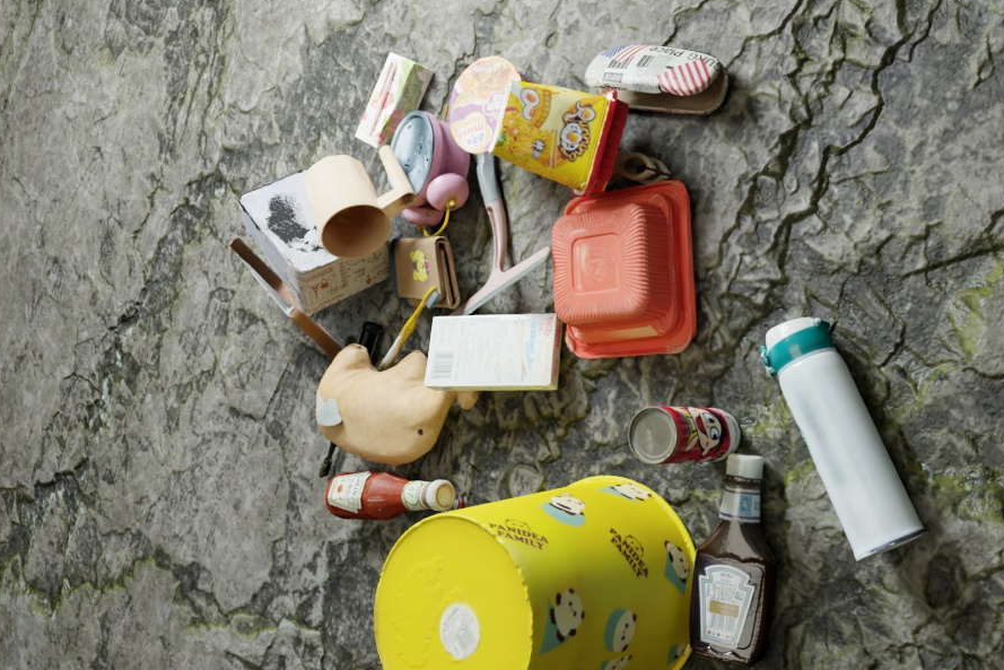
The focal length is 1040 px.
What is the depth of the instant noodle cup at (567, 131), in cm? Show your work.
Edges: (501, 114), (619, 149)
Physical size across the line of sight ≈ 12.9 cm
Size in pixels = √((619 − 501)² + (149 − 114)²) = 123 px
Depth = focal length × physical size / size in pixels = 1040 × 12.9 / 123 = 109.1 cm
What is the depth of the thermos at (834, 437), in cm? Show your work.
Edges: (786, 320), (891, 548)
Physical size across the line of sight ≈ 23.1 cm
Size in pixels = √((891 − 786)² + (548 − 320)²) = 251 px
Depth = focal length × physical size / size in pixels = 1040 × 23.1 / 251 = 95.7 cm
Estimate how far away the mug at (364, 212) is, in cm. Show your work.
Edges: (339, 154), (367, 255)
Physical size across the line of sight ≈ 12.6 cm
Size in pixels = √((367 − 339)² + (255 − 154)²) = 105 px
Depth = focal length × physical size / size in pixels = 1040 × 12.6 / 105 = 124.8 cm
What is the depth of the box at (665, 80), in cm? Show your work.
Edges: (585, 72), (727, 85)
Physical size across the line of sight ≈ 15.3 cm
Size in pixels = √((727 − 585)² + (85 − 72)²) = 143 px
Depth = focal length × physical size / size in pixels = 1040 × 15.3 / 143 = 111.3 cm
